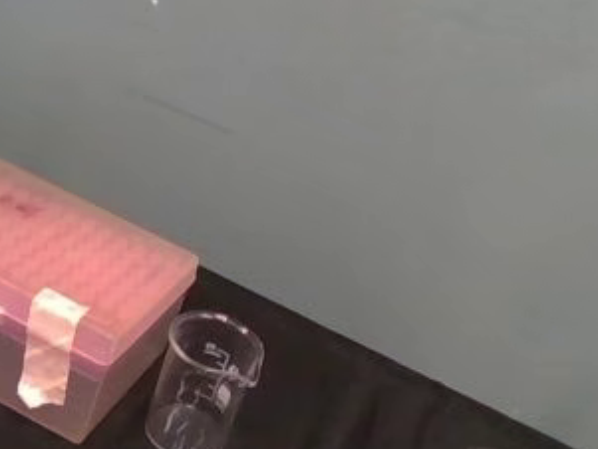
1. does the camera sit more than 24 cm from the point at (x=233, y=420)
yes
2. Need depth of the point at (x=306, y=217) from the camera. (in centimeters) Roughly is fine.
Maybe 72 cm.
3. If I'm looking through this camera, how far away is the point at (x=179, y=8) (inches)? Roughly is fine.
Its depth is about 27 in.
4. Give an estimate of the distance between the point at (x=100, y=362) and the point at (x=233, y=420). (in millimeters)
The distance is about 68 mm.
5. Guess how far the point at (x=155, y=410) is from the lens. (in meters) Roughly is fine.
Maybe 0.31 m.
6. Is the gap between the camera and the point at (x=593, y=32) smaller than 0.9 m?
yes
